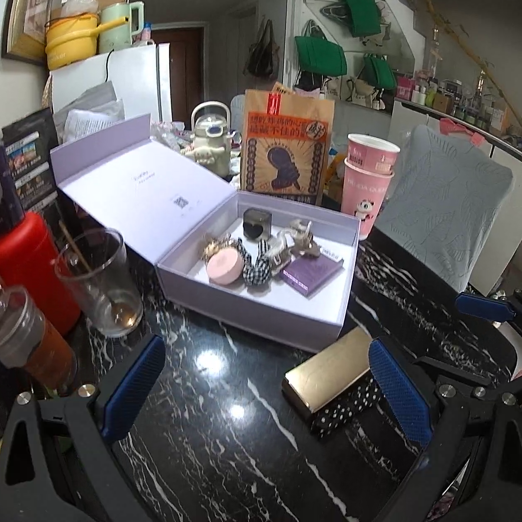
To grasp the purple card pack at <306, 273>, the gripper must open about 2.1 in.
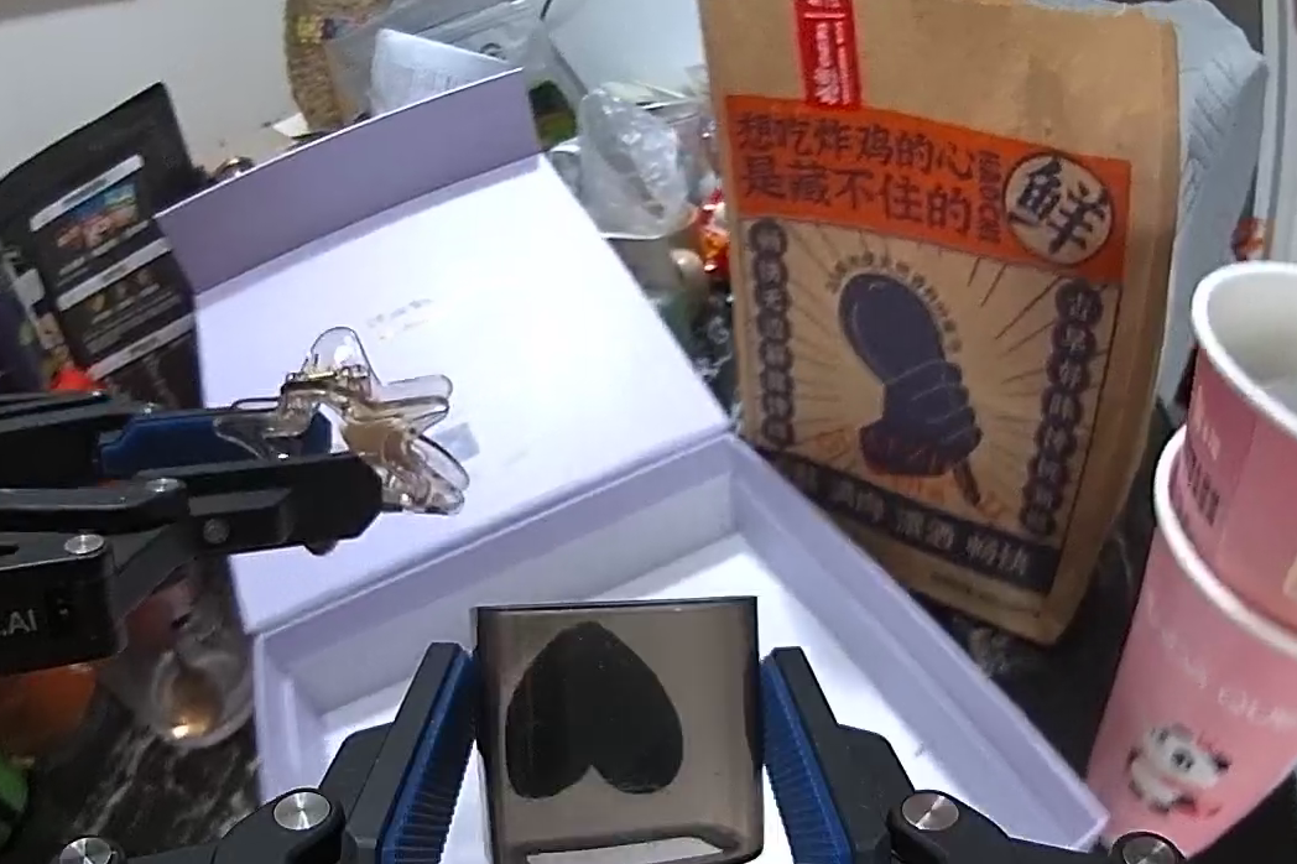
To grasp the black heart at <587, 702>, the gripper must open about 0.9 in.
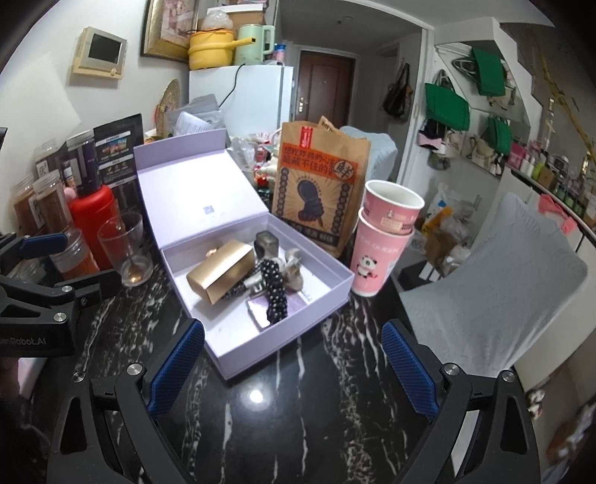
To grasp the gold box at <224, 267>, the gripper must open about 2.2 in.
